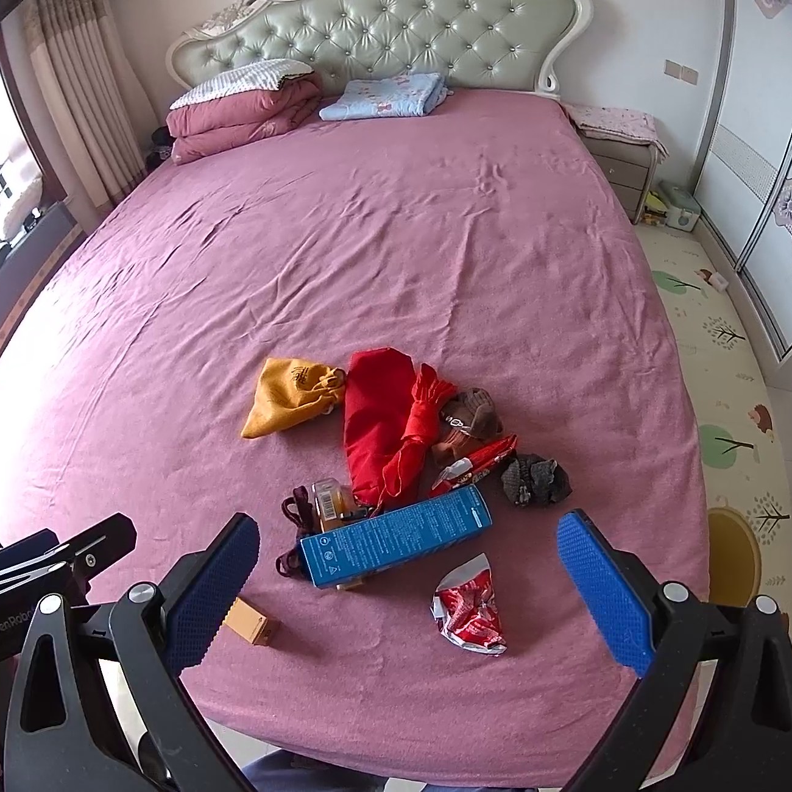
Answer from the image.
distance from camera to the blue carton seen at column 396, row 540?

Close to 32.0 cm.

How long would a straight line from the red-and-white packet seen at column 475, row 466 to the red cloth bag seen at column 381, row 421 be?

About 12.0 cm apart.

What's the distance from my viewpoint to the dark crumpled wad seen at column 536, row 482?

Its depth is about 35.2 cm.

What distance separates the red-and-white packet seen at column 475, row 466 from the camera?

About 36.5 cm.

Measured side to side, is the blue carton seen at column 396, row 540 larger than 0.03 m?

Yes

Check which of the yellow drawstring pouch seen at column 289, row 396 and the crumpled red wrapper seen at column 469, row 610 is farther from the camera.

It would be the yellow drawstring pouch.

